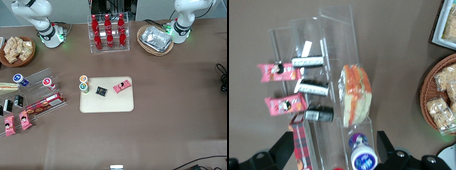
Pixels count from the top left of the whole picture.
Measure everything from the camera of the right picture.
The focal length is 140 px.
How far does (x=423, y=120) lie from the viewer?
1.774 ft

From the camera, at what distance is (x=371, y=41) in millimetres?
482

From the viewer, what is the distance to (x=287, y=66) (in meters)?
0.415

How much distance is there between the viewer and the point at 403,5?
1.534ft

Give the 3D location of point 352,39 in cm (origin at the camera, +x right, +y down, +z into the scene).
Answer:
(3.5, -15.3, 47.8)

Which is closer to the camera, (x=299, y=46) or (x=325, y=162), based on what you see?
(x=299, y=46)

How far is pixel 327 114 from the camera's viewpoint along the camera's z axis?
365 mm

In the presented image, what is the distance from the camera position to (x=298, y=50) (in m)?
0.473

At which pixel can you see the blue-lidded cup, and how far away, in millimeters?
(363, 158), 290 millimeters

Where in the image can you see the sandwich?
[356,94]

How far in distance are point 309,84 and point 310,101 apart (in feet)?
0.450

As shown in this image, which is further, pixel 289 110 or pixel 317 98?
pixel 317 98

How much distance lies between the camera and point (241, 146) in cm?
51.3

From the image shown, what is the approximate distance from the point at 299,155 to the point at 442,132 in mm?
471

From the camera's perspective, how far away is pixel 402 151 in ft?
0.314

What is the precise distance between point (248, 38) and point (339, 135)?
17.74 inches

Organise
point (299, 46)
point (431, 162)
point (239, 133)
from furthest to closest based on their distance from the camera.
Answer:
point (239, 133), point (299, 46), point (431, 162)

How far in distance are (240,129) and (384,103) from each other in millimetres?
522

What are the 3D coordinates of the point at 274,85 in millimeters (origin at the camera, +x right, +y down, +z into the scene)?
(-232, 1, 486)
